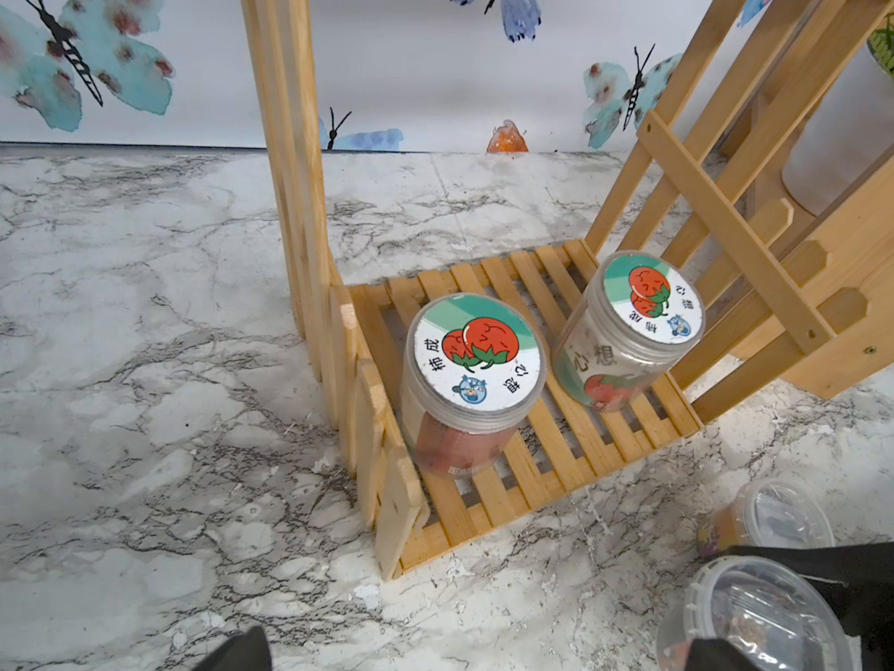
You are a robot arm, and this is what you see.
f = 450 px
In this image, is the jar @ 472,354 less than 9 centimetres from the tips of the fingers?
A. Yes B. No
B

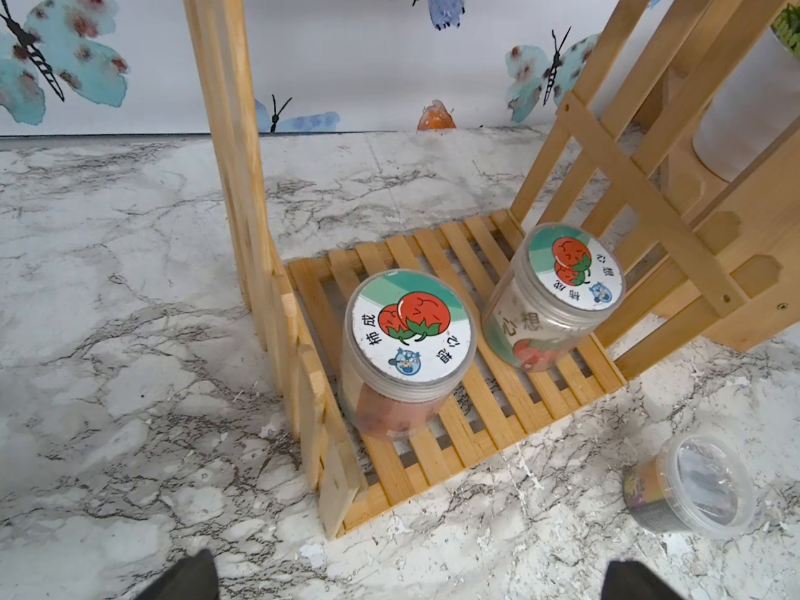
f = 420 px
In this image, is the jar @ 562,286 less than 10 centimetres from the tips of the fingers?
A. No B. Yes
A

